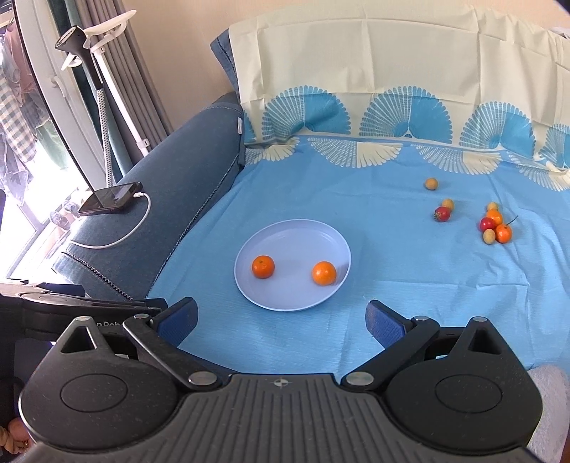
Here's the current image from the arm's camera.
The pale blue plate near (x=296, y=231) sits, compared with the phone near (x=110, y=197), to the right in the photo.
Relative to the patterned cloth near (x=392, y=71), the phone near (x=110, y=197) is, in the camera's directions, 62.4 centimeters to the left, 35.7 centimeters down and 11.3 centimeters back.
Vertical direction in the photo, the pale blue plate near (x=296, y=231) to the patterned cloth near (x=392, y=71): up.
